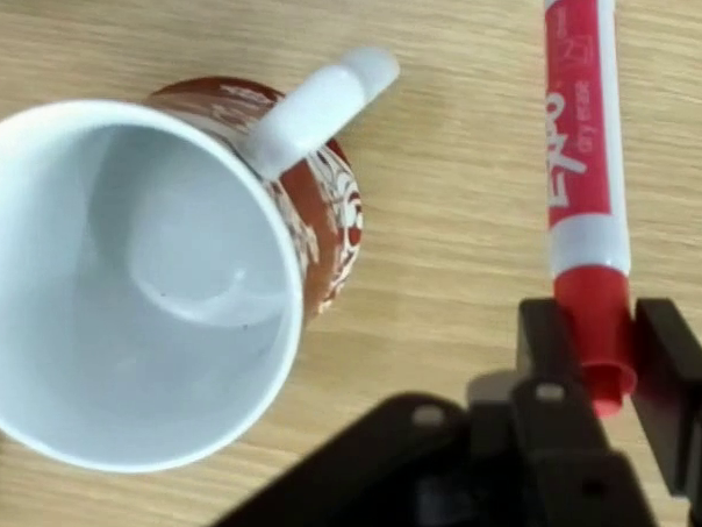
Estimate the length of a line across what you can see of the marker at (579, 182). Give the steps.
True size: about 1.5 cm
Edge pixels: (548, 184), (623, 180)
Size in the image = sqrt((623 - 548)^2 + (184 - 180)^2) = 75 px
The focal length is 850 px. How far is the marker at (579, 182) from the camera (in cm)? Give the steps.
Depth = focal length * true size / size in the image = 850 * 1.5 / 75 = 17.0 cm
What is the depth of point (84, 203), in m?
0.267
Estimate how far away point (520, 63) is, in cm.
26.5
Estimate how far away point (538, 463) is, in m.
0.103
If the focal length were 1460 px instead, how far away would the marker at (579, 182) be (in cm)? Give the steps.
Depth = focal length * true size / size in the image = 1460 * 1.5 / 75 = 29.2 cm
